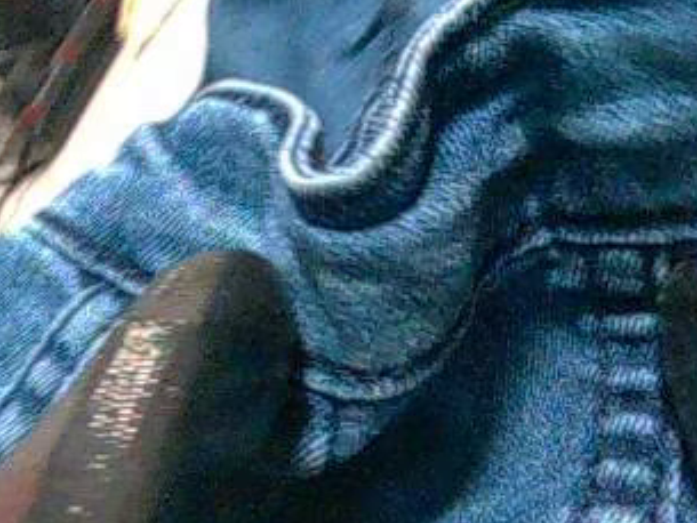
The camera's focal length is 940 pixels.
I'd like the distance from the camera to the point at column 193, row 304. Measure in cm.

About 8.6 centimeters.

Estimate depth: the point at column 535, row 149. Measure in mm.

Maybe 101 millimeters.

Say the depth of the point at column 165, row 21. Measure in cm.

Maybe 50.3 centimeters.

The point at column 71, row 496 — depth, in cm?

Looks like 6.4 centimeters.

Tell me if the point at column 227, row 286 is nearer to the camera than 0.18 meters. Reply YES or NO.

YES

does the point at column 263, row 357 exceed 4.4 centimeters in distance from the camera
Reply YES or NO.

YES

